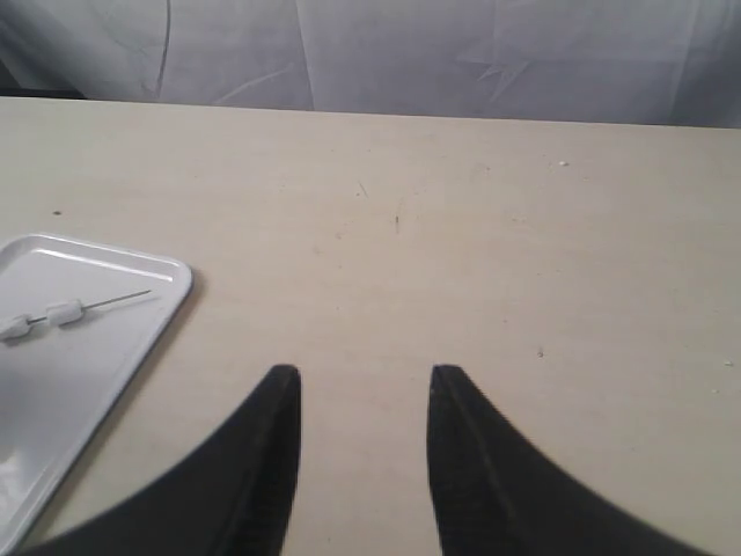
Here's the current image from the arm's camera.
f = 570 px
Ignoring left-right and up-down, how far ahead of the fingers along the gripper's pointing direction is the tray at (65,373) in centimetres? Roughly is fine. Close to 27 centimeters.
Need the left-right offset of the tray at (65,373) wrt the fingertips. In centimetres, please. Roughly is fine. 22 centimeters left to line up with the tray at (65,373).
